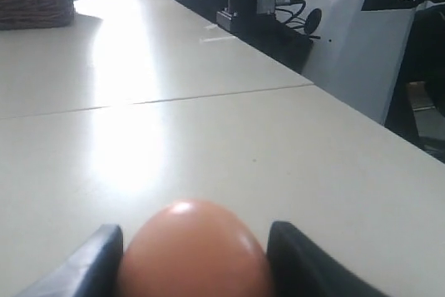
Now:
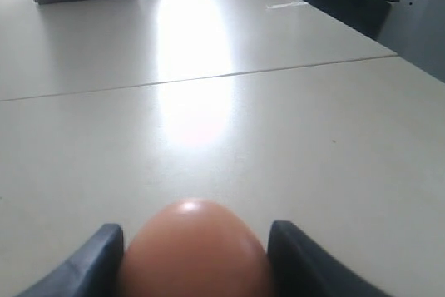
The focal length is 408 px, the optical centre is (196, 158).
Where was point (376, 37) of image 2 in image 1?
[300, 71]
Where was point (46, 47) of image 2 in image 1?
out of view
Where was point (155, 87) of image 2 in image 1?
[91, 112]
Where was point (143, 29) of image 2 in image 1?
[79, 58]
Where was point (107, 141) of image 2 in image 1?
[40, 164]
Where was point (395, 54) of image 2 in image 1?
[312, 83]
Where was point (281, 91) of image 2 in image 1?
[213, 114]
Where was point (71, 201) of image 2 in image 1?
[0, 223]
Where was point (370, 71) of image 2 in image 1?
[293, 97]
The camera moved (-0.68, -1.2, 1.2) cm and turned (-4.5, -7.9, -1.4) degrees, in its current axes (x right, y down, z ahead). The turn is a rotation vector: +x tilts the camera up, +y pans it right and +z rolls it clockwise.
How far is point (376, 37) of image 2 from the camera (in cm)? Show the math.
In image 1: (300, 71)
Lens distortion: small
With the camera's turn undone = (300, 71) rotated by (4.5, 7.9, 1.4) degrees = (368, 35)
Parallax in x = 368 - 376 = -8 px, too small to triangulate
Depth: about 103.1 cm
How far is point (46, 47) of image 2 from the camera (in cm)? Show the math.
In image 1: out of view, so can't triangulate
Depth: about 62.3 cm
